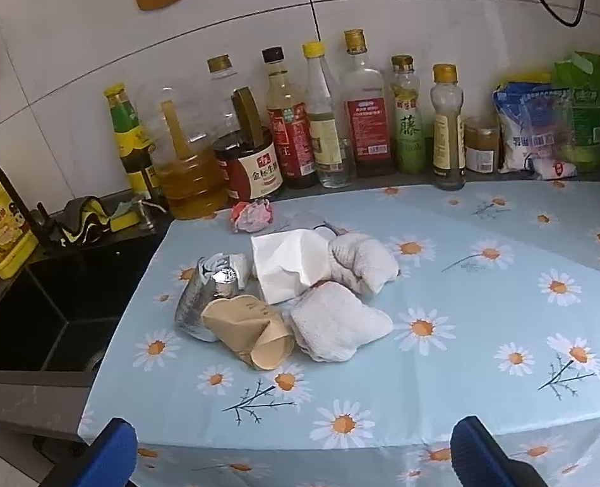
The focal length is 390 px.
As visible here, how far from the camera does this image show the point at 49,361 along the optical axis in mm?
721

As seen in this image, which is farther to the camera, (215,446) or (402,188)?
(402,188)

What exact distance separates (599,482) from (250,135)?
0.750m

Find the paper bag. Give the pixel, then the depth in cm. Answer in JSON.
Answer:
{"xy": [247, 330], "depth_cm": 35.7}

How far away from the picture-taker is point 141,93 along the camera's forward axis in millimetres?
644

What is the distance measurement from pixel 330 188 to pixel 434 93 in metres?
0.239

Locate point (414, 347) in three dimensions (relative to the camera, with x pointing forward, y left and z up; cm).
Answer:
(36.1, -11.4, -9.9)

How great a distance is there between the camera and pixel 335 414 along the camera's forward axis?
0.319 meters

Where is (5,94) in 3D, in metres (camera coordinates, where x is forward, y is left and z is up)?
(0.626, 0.629, 0.367)

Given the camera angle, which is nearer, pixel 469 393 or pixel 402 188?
pixel 469 393

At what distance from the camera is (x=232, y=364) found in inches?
15.25

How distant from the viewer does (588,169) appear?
1.893 feet

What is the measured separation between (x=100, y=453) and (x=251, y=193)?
0.573 meters

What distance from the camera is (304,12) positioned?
21.82 inches

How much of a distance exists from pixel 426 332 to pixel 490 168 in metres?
0.384

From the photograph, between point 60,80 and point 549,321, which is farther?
point 60,80

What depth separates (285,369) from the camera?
370 millimetres

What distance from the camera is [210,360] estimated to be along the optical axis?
15.65 inches
